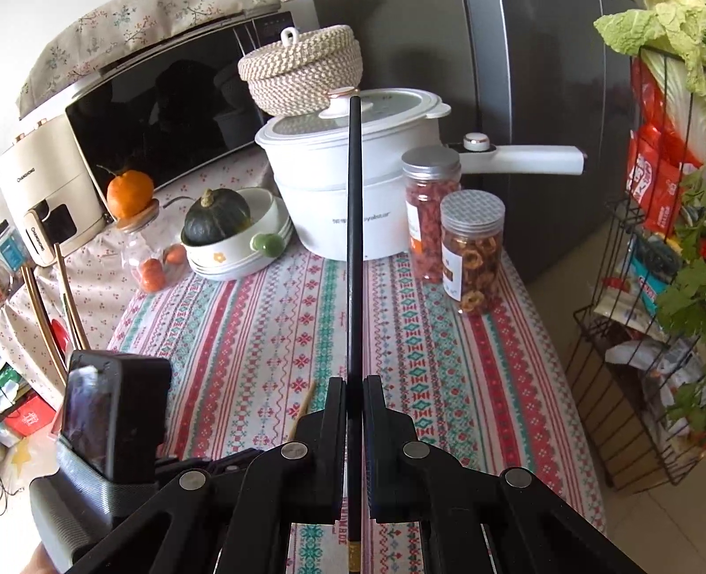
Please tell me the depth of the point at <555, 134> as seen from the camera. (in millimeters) Roughly 497 millimeters
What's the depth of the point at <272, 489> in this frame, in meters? Roughly 0.064 meters
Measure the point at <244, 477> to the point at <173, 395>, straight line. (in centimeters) Roughly 33.0 centimeters
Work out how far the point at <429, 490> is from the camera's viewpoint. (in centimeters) Roughly 6.4 centimeters
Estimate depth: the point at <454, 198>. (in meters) Roughly 0.282 meters
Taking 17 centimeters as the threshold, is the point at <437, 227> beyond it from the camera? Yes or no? Yes
